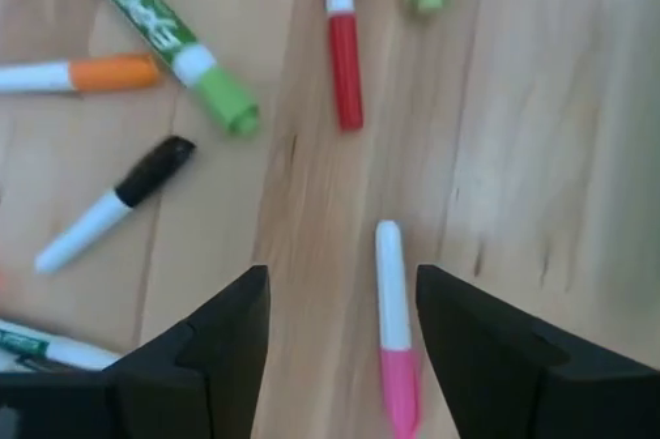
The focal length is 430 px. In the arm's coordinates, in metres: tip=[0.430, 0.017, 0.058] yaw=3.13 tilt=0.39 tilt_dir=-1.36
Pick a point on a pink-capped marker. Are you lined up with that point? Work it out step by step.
Pink-capped marker: pixel (400, 386)
Spot straight below the gripper: (342, 255)
Gap right in the image ≈ 0.023 m
Gap up in the image ≈ -0.051 m
Image right, in the arm's axes = (cos(yaw), sin(yaw)) = (cos(3.13), sin(3.13)) = (-1.000, 0.012)
Image up, in the arm's axes = (-sin(yaw), cos(yaw)) = (-0.012, -1.000)
Move = gap right × image right + gap up × image up = 0.023 × (-1.000, 0.012) + (-0.051) × (-0.012, -1.000) = (-0.022, 0.051) m
Goal = tip + move = (0.430, 0.017) + (-0.022, 0.051) = (0.408, 0.068) m
Distance to move = √((-0.022)² + 0.051²) = 0.056 m
Lined up (within 0.02 m)? 0.056 ≥ 0.02, so no
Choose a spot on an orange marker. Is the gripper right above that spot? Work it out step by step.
Orange marker: pixel (122, 72)
Spot straight below the gripper: (342, 255)
Gap right in the image ≈ -0.092 m
Gap up in the image ≈ 0.076 m
Image right, in the arm's axes = (cos(yaw), sin(yaw)) = (cos(3.13), sin(3.13)) = (-1.000, 0.012)
Image up, in the arm's axes = (-sin(yaw), cos(yaw)) = (-0.012, -1.000)
Move = gap right × image right + gap up × image up = -0.092 × (-1.000, 0.012) + 0.076 × (-0.012, -1.000) = (0.091, -0.077) m
Goal = tip + move = (0.430, 0.017) + (0.091, -0.077) = (0.521, -0.060) m
Distance to move = √(0.091² + (-0.077)²) = 0.119 m
Lined up (within 0.02 m)? 0.119 ≥ 0.02, so no
